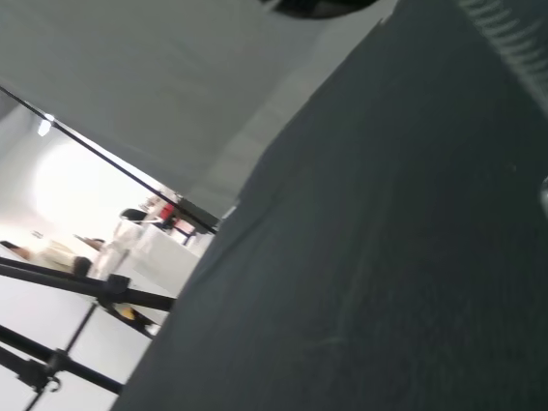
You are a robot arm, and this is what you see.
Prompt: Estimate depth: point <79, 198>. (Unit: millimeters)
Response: 7220 millimeters

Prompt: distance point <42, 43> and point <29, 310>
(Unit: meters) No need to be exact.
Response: 1.00 meters

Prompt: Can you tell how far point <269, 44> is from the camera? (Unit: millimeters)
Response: 1718 millimeters

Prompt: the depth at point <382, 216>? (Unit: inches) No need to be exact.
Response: 12 inches

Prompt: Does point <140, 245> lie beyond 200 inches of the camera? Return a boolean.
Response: false

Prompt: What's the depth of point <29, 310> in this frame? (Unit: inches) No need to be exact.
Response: 88 inches

